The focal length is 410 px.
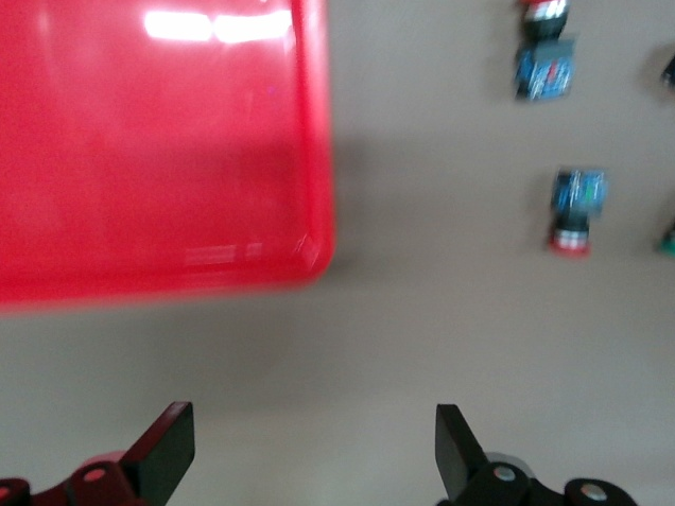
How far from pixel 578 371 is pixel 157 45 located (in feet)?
1.771

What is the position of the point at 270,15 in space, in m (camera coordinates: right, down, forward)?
(-0.050, -0.177, 0.306)

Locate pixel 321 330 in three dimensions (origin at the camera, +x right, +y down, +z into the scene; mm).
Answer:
(-16, 78, 413)

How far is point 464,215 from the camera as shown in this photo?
38.7 centimetres

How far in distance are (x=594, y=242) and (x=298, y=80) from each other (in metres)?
0.333

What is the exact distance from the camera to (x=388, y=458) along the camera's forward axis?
49.0 centimetres

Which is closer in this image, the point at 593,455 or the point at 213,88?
the point at 213,88

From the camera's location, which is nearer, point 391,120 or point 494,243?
point 391,120

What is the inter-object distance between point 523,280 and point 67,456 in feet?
1.682

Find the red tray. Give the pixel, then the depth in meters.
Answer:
[157,146], 0.330 meters

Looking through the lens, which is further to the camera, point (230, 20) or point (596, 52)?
point (596, 52)

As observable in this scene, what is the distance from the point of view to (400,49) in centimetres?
32.7

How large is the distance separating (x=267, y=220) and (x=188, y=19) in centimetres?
16.3

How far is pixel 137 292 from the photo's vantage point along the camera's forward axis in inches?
13.57

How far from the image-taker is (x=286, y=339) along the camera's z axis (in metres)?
0.412

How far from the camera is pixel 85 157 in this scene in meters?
0.326

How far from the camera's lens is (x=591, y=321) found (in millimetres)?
453

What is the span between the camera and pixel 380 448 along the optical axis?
482 millimetres
